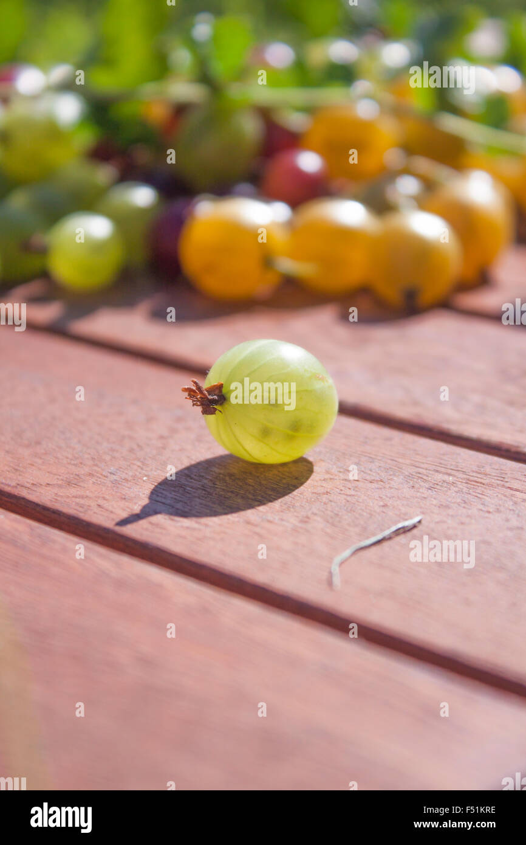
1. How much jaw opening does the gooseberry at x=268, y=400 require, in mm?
Approximately 18 mm.
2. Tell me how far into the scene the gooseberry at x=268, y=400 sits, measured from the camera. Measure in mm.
Approximately 200 mm.
